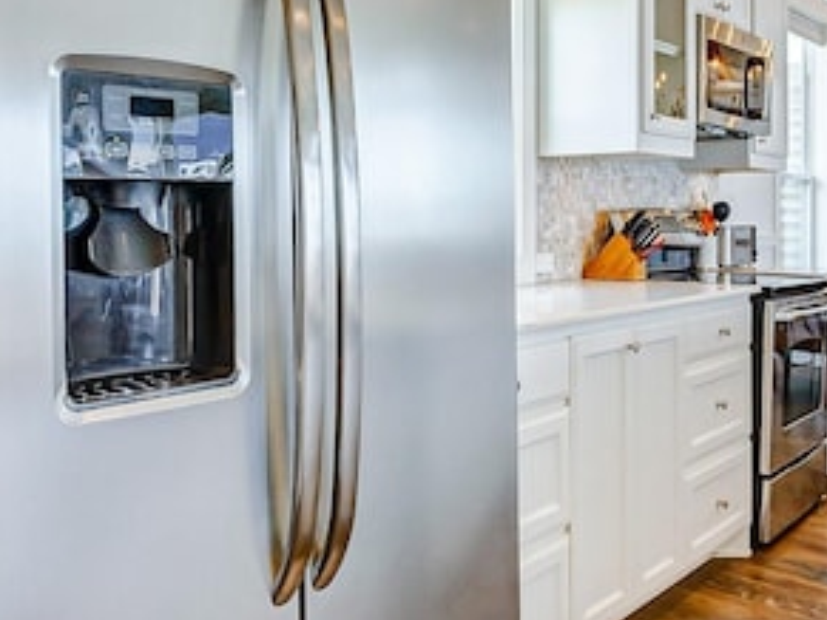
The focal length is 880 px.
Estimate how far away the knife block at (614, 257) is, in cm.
322.7
